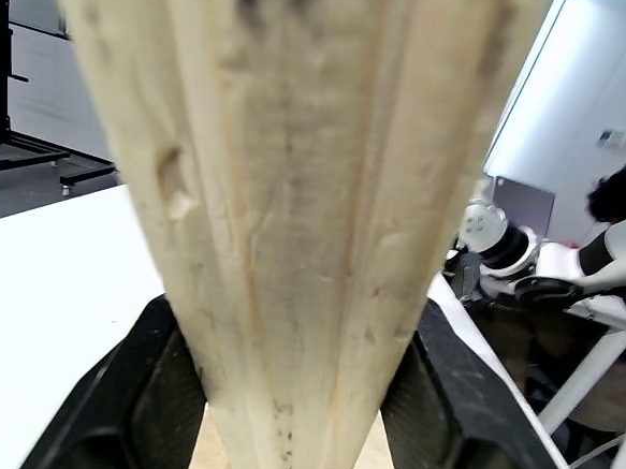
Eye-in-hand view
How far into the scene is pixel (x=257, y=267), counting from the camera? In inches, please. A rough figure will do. Around 2 inches
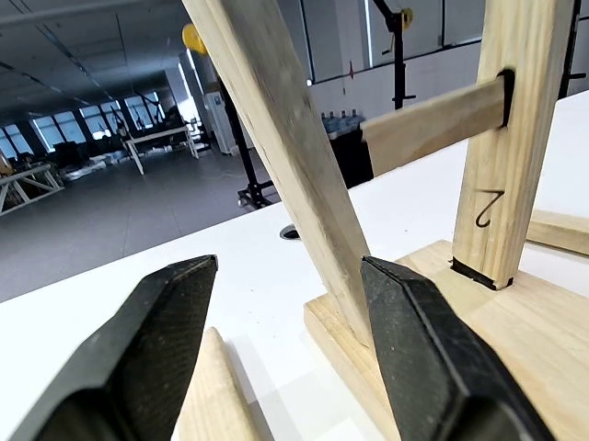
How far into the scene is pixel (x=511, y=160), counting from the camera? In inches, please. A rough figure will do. Around 6 inches
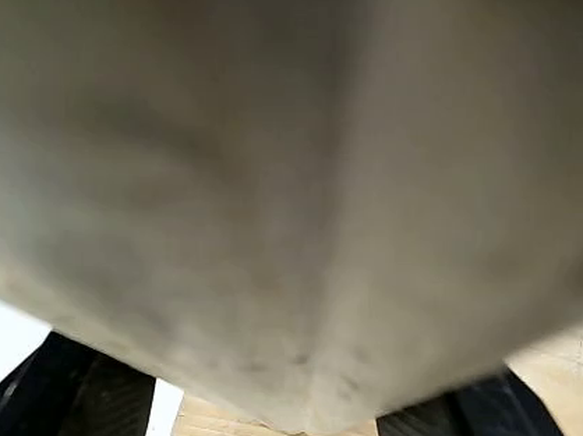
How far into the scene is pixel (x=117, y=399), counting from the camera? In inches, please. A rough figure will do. Around 3 inches
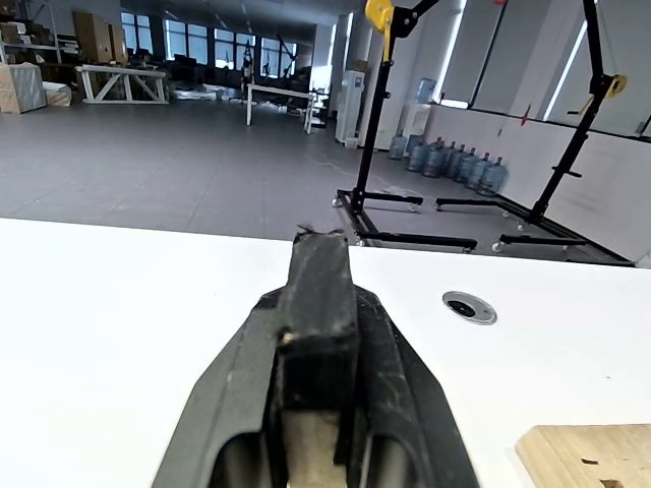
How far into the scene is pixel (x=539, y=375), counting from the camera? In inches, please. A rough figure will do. Around 11 inches
